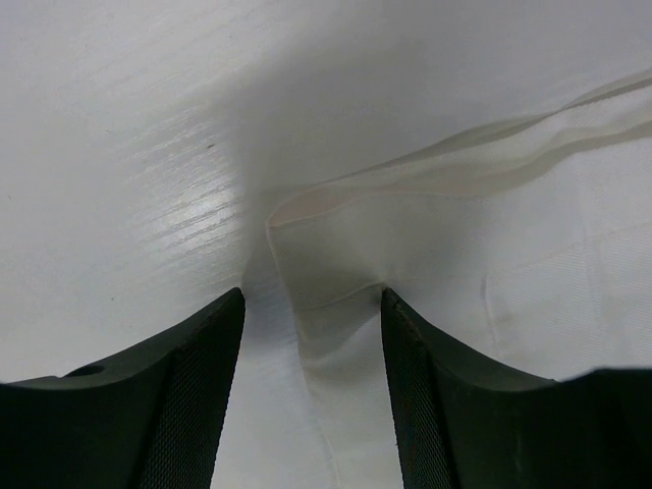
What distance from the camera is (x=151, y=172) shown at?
0.449ft

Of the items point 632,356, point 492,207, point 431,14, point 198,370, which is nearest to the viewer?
point 198,370

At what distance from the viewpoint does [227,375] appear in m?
0.125

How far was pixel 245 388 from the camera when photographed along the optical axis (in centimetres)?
16.9

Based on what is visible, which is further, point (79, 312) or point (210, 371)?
point (79, 312)

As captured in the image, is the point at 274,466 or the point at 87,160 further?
the point at 274,466

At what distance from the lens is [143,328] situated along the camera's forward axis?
0.523 ft

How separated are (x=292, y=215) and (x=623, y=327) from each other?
5.33 inches

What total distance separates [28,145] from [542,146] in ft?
0.567

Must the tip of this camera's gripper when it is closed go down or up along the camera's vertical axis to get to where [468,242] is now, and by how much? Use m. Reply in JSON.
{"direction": "up", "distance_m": 0.019}

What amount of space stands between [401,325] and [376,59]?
0.081 m

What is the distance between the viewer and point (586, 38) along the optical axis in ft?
0.392

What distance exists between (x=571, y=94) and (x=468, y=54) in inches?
1.40

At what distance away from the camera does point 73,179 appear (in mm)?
138

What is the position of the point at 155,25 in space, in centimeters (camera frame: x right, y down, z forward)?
(-5.2, -6.8, 12.1)

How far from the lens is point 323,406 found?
0.564 ft

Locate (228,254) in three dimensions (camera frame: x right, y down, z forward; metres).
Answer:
(-0.036, 0.002, 0.147)

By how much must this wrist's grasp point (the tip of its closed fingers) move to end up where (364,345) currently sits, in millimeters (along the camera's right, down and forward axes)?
(21, 22, 11)

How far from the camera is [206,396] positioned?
103 mm

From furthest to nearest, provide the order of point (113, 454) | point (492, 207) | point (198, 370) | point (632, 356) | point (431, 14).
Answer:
point (632, 356), point (492, 207), point (431, 14), point (198, 370), point (113, 454)

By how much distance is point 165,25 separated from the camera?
0.121 metres

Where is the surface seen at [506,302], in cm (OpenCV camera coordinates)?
(6.9, 2.0, 15.1)

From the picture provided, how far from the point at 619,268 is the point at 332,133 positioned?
11.6cm

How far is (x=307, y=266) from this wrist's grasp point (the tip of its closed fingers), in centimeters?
1.0

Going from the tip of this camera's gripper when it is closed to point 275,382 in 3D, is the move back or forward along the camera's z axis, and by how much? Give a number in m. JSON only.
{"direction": "forward", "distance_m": 0.018}

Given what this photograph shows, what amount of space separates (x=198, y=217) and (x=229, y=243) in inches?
0.57

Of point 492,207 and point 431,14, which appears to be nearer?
point 431,14
